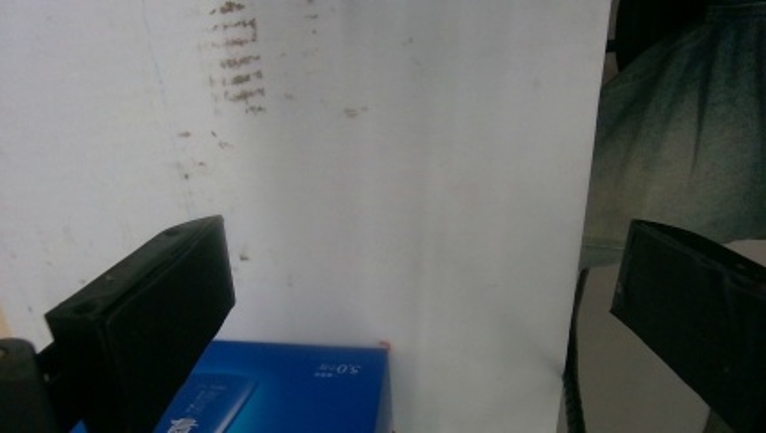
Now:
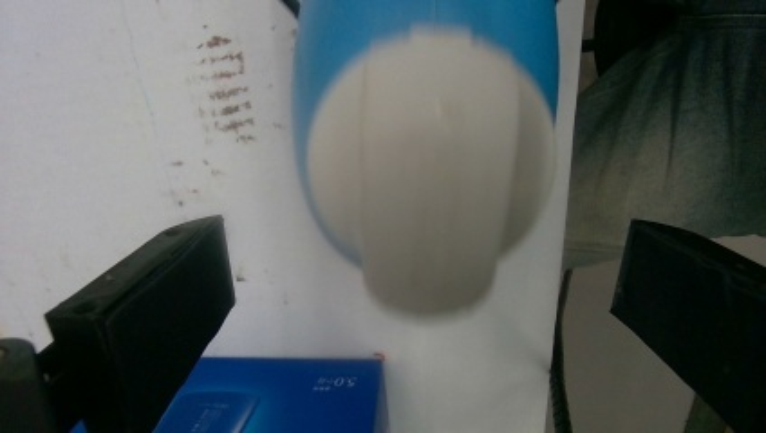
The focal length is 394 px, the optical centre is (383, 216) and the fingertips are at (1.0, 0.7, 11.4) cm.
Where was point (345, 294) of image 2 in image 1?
[352, 278]
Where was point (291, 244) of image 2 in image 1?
[298, 223]
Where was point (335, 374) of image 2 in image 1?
[338, 361]
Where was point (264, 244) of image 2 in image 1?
[270, 222]
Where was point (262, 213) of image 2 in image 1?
[269, 189]
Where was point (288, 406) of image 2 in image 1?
[287, 391]
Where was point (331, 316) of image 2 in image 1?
[337, 300]
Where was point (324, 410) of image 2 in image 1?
[324, 397]
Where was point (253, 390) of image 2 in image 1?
[252, 373]
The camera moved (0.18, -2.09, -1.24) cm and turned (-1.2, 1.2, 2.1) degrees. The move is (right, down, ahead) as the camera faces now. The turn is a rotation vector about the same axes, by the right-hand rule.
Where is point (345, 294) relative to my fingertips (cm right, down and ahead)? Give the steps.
Same point in image 1: (352, 278)
Lens distortion: small
Corrected for the turn = (352, 278) rotated by (1.2, -1.2, -2.1) degrees = (346, 271)
Shift in y = 271 - 294 = -23 px
Pixels from centre = 271 - 216 = 55 px
Depth = (focal length * move down - pixels from centre * move ahead) / shift = (394 * (-2.09) - 55 * (-1.24)) / (-23) = (-823.46 - (-68.2)) / (-23) = -755.26 / (-23) = 32.8 cm
Right of the camera = (x - centre x) * depth / focal length = (345 - 383) * 32.8 / 394 = -3.2 cm
Down from the camera = (y - centre y) * depth / focal length = (294 - 216) * 32.8 / 394 = 6.5 cm
From the fingertips = (right, down, depth) - fingertips = (-3.2, 6.5, 32.8) - (1.0, 0.7, 11.4) = (-4.2, 5.8, 21.4) cm
Would the fingertips close on that exact spot? no
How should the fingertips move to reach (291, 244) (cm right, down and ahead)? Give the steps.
Same point in image 1: (298, 223)
Lens distortion: small
Corrected for the turn = (298, 223) rotated by (1.2, -1.2, -2.1) degrees = (290, 218)
Shift in y = 218 - 244 = -26 px
Pixels from centre = 218 - 216 = 2 px
Depth = (focal length * move down - pixels from centre * move ahead) / shift = (394 * (-2.09) - 2 * (-1.24)) / (-26) = (-823.46 - (-2.48)) / (-26) = -820.98 / (-26) = 31.6 cm
Right of the camera = (x - centre x) * depth / focal length = (291 - 383) * 31.6 / 394 = -7.4 cm
Down from the camera = (y - centre y) * depth / focal length = (244 - 216) * 31.6 / 394 = 2.2 cm
From the fingertips = (right, down, depth) - fingertips = (-7.4, 2.2, 31.6) - (1.0, 0.7, 11.4) = (-8.4, 1.5, 20.2) cm
Would the fingertips close on that exact spot? no
